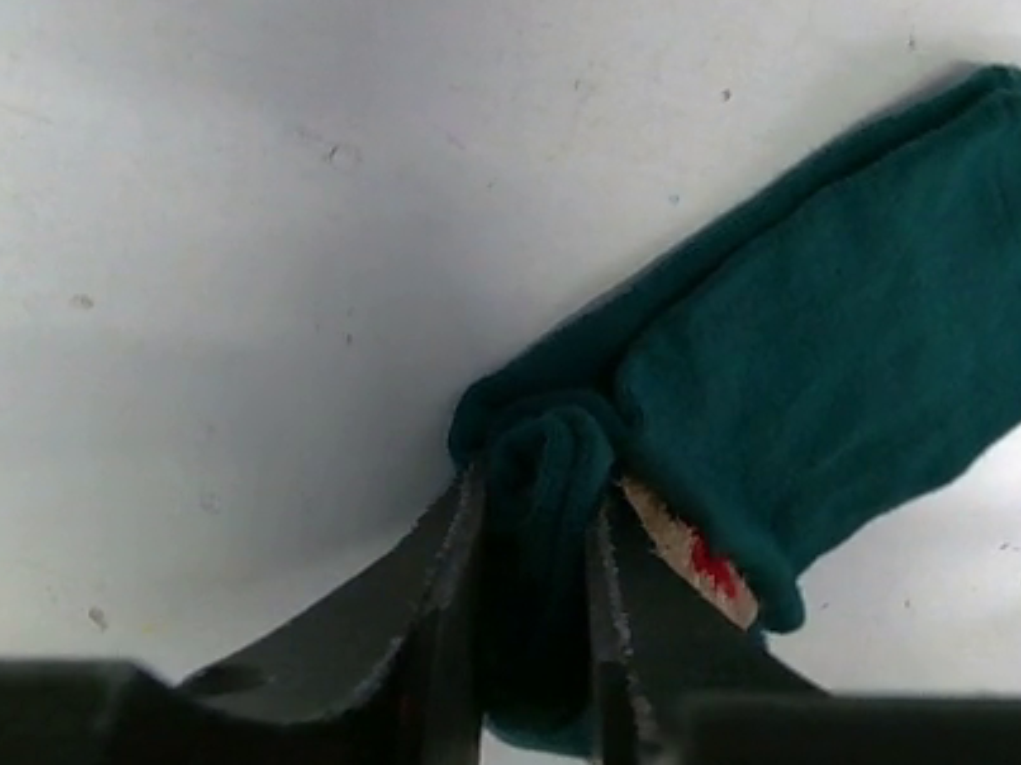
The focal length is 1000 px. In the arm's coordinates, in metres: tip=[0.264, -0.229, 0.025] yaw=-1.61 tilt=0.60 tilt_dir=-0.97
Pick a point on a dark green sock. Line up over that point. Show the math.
Dark green sock: at (822, 355)
Where the gripper would land: (544, 499)
Gap right in the image ≈ 0.058 m
Gap up in the image ≈ 0.007 m
Image right, in the arm's axes = (cos(yaw), sin(yaw)) = (cos(-1.61), sin(-1.61)) = (-0.039, -0.999)
Image up, in the arm's axes = (-sin(yaw), cos(yaw)) = (0.999, -0.039)
Move = gap right × image right + gap up × image up = 0.058 × (-0.039, -0.999) + 0.007 × (0.999, -0.039) = (0.005, -0.058) m
New position = tip + move = (0.264, -0.229) + (0.005, -0.058) = (0.269, -0.287) m
Distance to move = √(0.005² + (-0.058)²) = 0.058 m
Lined up before the move (within 0.02 m)? 0.058 ≥ 0.02, so no
